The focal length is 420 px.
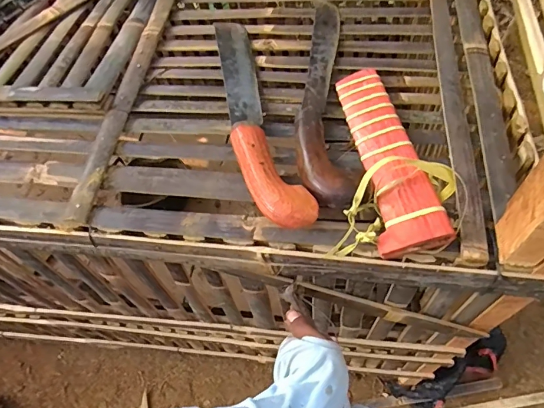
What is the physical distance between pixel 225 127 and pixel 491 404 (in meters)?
1.054

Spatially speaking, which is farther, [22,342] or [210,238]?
[22,342]

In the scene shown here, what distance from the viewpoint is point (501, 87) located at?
0.546m

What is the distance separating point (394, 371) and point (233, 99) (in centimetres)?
71.5

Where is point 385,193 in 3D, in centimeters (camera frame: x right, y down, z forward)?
(12.0, -1.1, 44.3)

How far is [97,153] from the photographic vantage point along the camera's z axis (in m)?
0.513

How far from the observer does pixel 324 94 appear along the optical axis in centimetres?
54.0

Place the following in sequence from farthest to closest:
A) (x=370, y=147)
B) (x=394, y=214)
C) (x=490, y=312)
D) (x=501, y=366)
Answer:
1. (x=501, y=366)
2. (x=490, y=312)
3. (x=370, y=147)
4. (x=394, y=214)

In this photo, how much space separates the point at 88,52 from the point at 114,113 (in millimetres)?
140

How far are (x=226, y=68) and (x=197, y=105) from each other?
7.1cm

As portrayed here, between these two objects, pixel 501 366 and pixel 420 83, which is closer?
pixel 420 83

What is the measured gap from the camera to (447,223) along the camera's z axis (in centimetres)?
40.8

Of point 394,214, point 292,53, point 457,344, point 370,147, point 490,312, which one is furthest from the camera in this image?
point 457,344

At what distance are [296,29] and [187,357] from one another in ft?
3.134

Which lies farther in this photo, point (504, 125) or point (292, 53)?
point (292, 53)

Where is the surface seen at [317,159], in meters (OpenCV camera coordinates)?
(0.050, -0.049, 0.464)

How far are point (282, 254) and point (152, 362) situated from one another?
0.927 metres

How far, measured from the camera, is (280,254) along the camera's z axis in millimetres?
450

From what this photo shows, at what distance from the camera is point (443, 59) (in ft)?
1.855

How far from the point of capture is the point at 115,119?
541 millimetres

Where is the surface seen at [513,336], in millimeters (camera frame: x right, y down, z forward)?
(700, 384, 1214)

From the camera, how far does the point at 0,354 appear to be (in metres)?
1.272

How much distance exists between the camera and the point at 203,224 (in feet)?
1.525
